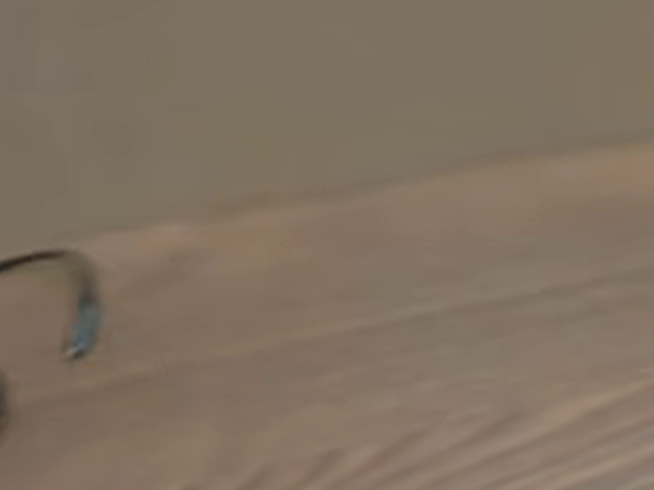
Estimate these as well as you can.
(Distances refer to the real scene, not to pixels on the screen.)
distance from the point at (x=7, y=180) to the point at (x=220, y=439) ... 26.9 centimetres
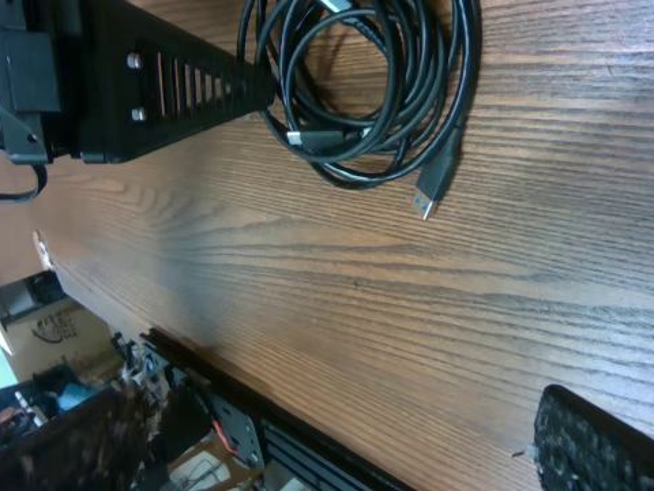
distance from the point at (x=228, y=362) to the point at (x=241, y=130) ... 26.0 centimetres
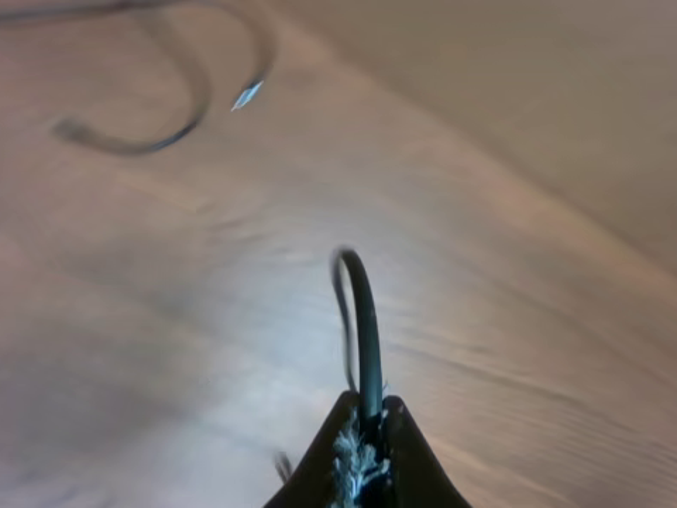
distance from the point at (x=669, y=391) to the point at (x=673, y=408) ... 2.5 centimetres
